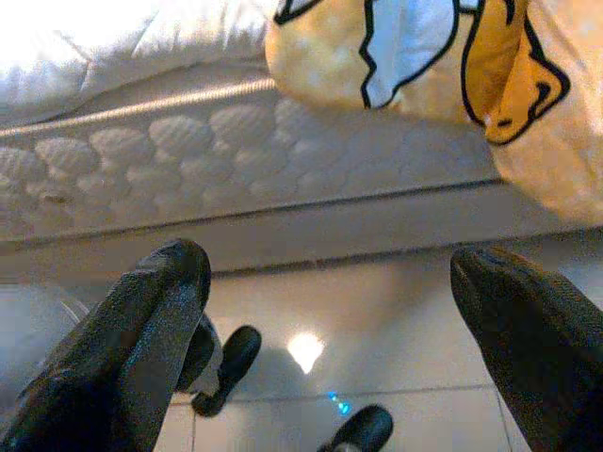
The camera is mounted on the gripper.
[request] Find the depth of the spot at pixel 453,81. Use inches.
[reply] 12.1 in.
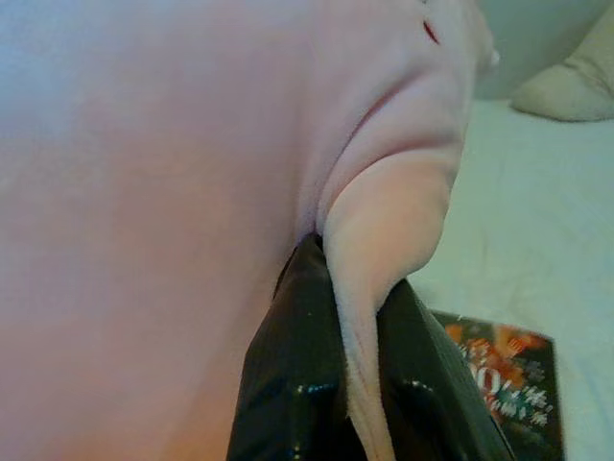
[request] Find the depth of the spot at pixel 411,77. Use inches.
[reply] 4.0 in.
